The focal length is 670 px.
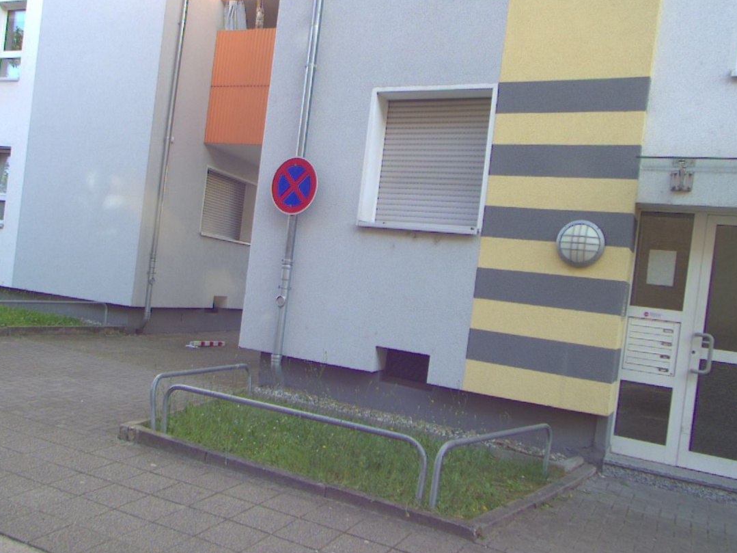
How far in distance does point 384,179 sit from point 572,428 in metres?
3.00

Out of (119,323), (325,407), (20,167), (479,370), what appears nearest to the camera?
(479,370)

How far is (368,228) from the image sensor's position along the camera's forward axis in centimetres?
694

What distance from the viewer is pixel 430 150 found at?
7052mm

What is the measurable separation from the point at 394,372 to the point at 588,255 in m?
2.23

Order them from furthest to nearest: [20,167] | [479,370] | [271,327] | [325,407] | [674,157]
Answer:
[20,167], [271,327], [325,407], [479,370], [674,157]

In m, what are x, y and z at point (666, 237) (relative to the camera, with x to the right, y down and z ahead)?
(2.60, -0.32, 6.25)

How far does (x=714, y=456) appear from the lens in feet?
19.5

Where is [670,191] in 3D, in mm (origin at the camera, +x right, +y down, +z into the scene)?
(2477, -675, 5902)

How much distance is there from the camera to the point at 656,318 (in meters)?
6.22

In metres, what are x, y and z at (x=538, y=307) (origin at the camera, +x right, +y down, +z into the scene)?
(1.50, 0.27, 6.19)

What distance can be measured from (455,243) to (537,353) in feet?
4.04

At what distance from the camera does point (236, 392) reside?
305 inches

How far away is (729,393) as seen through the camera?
5972 millimetres

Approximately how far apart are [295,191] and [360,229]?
80 centimetres

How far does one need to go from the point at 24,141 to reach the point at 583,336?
11.1m

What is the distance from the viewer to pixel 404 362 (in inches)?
275

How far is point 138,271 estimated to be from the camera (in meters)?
11.5

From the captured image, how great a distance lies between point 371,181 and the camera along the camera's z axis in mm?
7091

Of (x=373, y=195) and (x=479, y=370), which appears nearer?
(x=479, y=370)

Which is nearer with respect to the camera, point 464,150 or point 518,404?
point 518,404

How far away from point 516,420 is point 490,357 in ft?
1.95

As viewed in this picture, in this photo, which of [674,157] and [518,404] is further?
[518,404]
